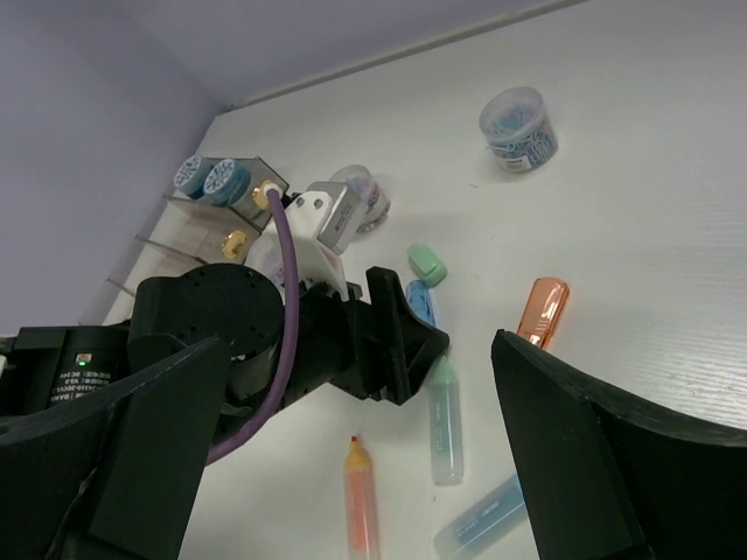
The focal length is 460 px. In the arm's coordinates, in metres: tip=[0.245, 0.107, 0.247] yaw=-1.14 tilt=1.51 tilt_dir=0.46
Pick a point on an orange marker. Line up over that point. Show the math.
Orange marker: pixel (358, 469)
Where the gripper would land: (553, 480)
Offset right in the image ≈ -0.150 m
Offset up in the image ≈ 0.027 m
Image right, in the arm's axes = (cos(yaw), sin(yaw)) = (cos(-1.14), sin(-1.14)) = (0.418, -0.909)
Image up, in the arm's axes = (-sin(yaw), cos(yaw)) = (0.909, 0.418)
Move = offset right · image right + offset up · image up = -0.150 · (0.418, -0.909) + 0.027 · (0.909, 0.418) = (-0.038, 0.148) m
Goal = tip + move = (0.245, 0.107) + (-0.038, 0.148) = (0.207, 0.255) m
Distance to move = √((-0.038)² + 0.148²) = 0.153 m
Lined up to begin with (within 0.02 m)? 0.153 ≥ 0.02, so no
